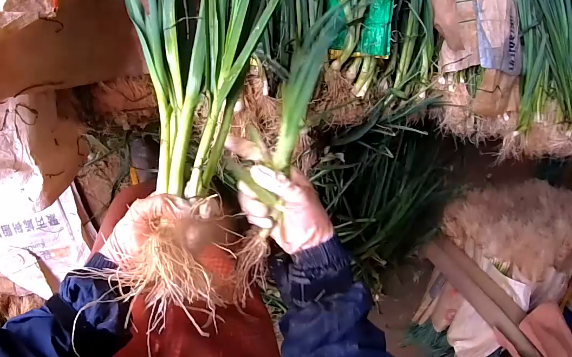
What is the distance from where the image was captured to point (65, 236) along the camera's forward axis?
0.962 m

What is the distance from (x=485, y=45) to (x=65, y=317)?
0.831 metres

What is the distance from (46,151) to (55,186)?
0.056 meters

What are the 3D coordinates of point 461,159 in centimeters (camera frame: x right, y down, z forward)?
(83.2, -6.8, 140.3)

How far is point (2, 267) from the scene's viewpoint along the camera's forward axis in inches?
34.95

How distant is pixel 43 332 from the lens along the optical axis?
0.213 meters

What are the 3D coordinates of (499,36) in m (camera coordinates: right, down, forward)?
(0.494, -0.286, 0.573)

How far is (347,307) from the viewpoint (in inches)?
12.88

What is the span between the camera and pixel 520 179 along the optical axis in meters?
1.689

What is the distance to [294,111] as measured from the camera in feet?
1.226

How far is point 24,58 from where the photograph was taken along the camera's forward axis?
0.303 m

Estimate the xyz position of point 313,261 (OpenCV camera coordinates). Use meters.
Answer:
(0.031, 0.087, 0.343)

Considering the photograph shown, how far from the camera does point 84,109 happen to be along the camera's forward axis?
471 mm

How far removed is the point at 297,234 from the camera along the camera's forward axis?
13.47 inches
